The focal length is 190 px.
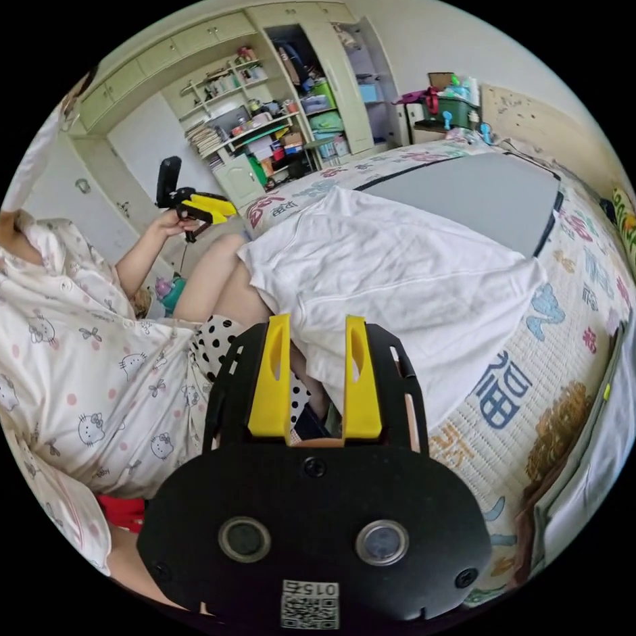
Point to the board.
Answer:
(480, 192)

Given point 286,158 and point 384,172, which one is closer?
point 384,172

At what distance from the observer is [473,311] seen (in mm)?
260

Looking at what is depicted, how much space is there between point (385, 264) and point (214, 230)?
11.429 ft

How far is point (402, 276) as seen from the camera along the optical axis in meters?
0.345

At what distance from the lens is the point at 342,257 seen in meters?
0.426

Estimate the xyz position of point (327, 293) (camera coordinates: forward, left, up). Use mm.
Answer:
(384, -19, 49)

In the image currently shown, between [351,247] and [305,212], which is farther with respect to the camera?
[305,212]

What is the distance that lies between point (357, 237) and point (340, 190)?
35.8cm

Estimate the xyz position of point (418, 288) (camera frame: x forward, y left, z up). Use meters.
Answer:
(0.319, -0.183, 0.055)

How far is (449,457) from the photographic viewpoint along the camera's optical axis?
0.187m

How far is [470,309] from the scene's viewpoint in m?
0.264

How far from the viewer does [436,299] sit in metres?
0.296

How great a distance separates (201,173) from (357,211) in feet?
11.470

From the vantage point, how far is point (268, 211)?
2.568 ft

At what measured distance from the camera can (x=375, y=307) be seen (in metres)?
0.329

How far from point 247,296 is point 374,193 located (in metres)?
0.537

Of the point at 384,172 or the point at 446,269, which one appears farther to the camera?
the point at 384,172
